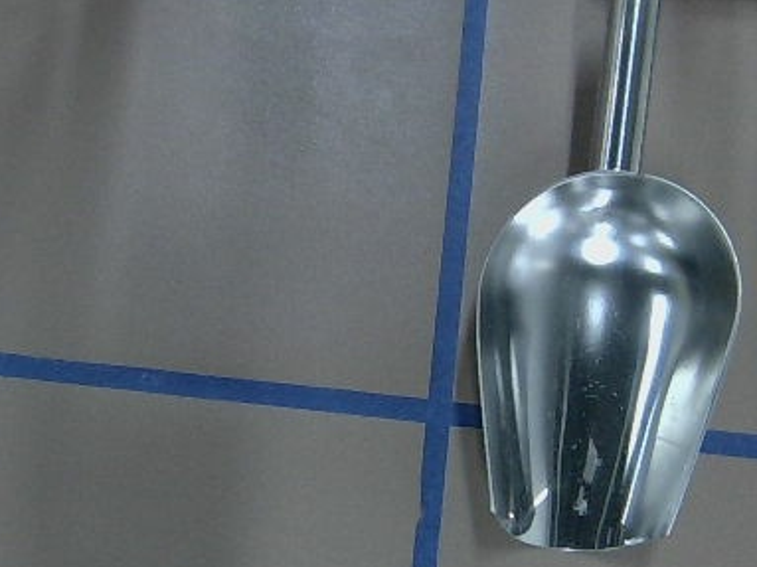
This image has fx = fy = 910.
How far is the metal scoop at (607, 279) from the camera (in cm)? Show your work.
Actual size ≈ 19.6 cm
Endpoints: (607, 38), (607, 546)
Size in the image = 546 - 38 = 508 px
Depth = focal length × actual size / size in the image = 910 × 19.6 / 508 = 35.1 cm
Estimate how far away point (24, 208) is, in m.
0.395
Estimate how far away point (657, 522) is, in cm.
34.7
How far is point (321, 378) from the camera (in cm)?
38.3
